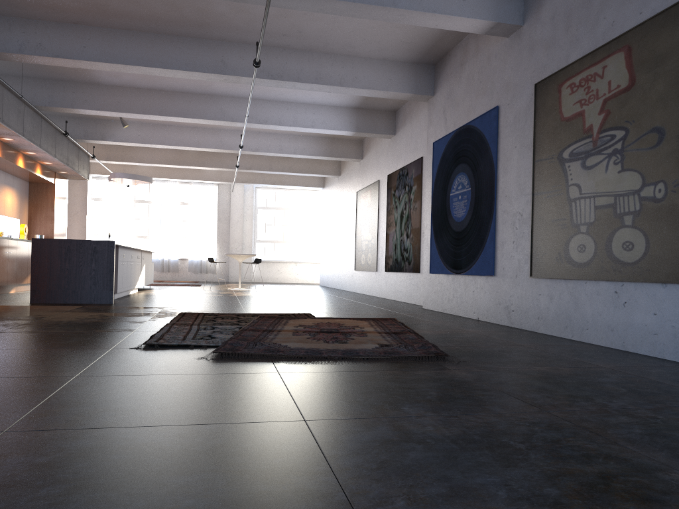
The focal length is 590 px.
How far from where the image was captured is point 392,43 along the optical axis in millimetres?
8663

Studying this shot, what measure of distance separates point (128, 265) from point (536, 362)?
29.5 ft

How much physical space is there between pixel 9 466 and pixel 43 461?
0.09m

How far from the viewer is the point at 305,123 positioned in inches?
470

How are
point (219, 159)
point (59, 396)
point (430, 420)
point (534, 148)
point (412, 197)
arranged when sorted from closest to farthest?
1. point (430, 420)
2. point (59, 396)
3. point (534, 148)
4. point (412, 197)
5. point (219, 159)

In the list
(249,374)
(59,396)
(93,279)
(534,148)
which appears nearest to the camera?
(59,396)

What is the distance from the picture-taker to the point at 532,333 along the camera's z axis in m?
6.17

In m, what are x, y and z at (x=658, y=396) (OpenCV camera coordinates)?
(1.54, 0.67, 3.06)

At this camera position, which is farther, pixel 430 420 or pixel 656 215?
pixel 656 215

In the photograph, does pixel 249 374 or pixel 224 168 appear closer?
pixel 249 374

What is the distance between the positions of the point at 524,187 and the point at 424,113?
454cm

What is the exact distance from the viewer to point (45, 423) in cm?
227

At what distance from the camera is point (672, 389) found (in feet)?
10.7

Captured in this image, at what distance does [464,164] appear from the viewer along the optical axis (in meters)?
8.24

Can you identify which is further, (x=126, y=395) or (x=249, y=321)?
(x=249, y=321)

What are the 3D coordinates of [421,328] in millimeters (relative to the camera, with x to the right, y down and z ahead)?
(617, 662, 6362)

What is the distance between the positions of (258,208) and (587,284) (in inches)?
749

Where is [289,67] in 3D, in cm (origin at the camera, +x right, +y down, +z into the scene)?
(-115, -305, 897)

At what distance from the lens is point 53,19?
812 cm

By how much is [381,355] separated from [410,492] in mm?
2470

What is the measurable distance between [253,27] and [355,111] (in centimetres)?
421

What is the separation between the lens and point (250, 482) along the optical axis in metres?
1.70

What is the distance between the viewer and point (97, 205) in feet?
71.1
